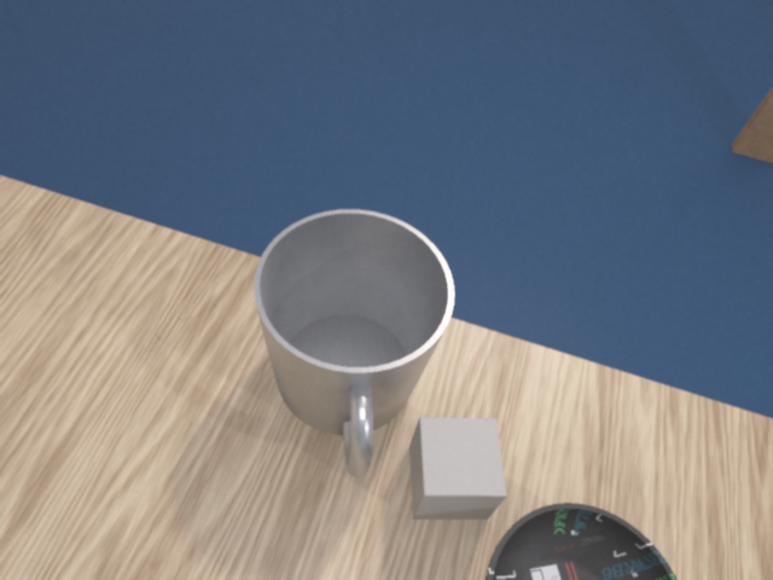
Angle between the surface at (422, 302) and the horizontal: 85 degrees
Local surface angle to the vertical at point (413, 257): 4 degrees
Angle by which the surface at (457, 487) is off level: 0 degrees
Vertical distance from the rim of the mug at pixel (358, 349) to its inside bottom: 0.08 meters
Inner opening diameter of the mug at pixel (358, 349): 0.09 meters
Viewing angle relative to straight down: 36 degrees
